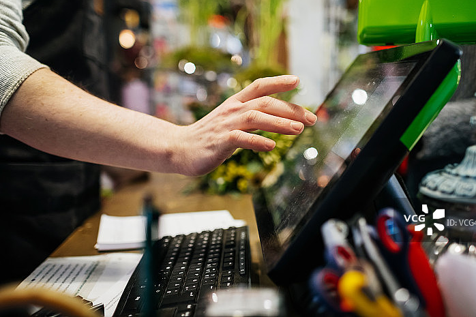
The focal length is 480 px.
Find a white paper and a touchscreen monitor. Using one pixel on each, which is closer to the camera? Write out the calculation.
White paper: pixel (167, 226), depth ≈ 70.6 cm
Touchscreen monitor: pixel (344, 147), depth ≈ 42.9 cm
Compare the depths: 42.9 < 70.6
Closer to the camera: touchscreen monitor
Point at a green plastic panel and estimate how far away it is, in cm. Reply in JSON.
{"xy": [441, 6], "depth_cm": 53.2}
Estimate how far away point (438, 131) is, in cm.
62.7
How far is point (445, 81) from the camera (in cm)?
37.2
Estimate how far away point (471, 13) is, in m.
0.526
